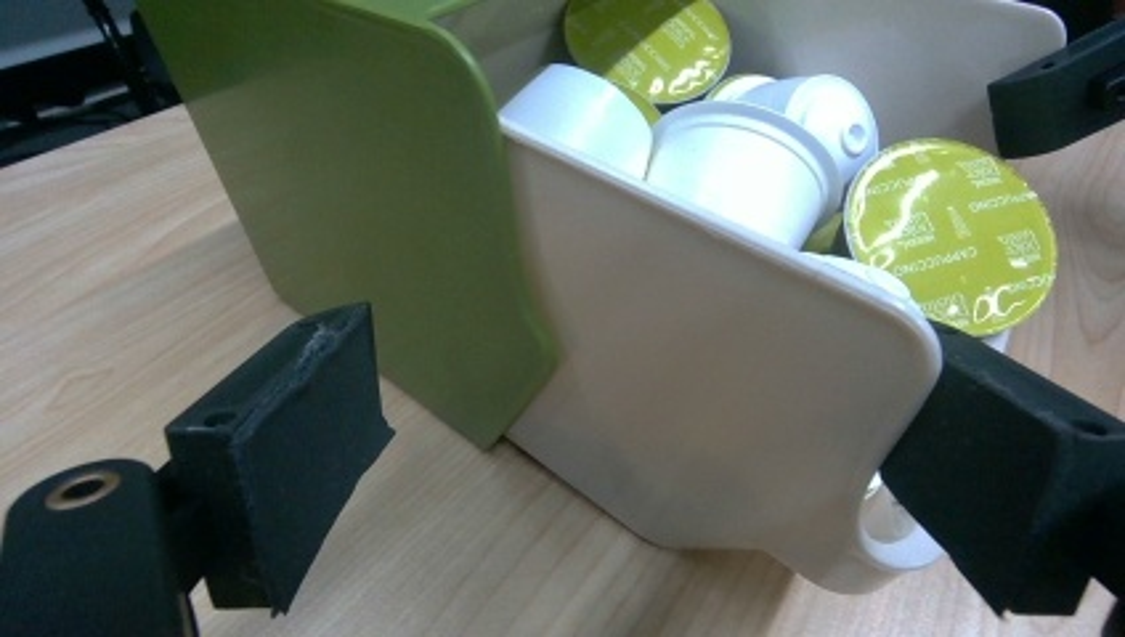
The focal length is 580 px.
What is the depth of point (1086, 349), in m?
0.22
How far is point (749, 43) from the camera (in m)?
0.18
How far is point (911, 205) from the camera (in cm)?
13.9
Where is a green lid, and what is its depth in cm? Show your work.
Location: (948, 221)
Opposite edges: (872, 163), (1041, 299)
Size in the image = √((1041 - 872)² + (299 - 163)²) = 217 px
True size ≈ 4.9 cm
Distance = focal length × true size / size in the image = 580 × 4.9 / 217 = 13.1 cm
